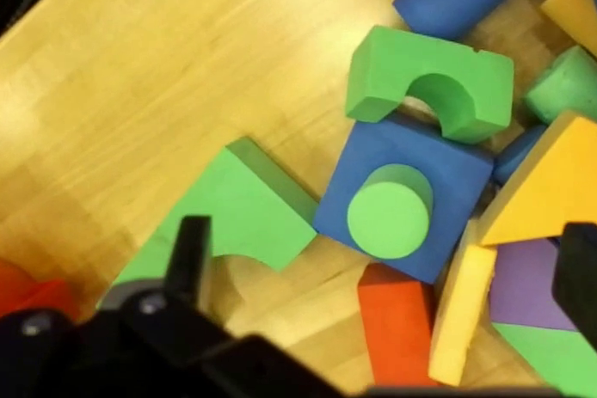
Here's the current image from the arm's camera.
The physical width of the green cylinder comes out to 4 cm.
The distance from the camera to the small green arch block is 30 cm.
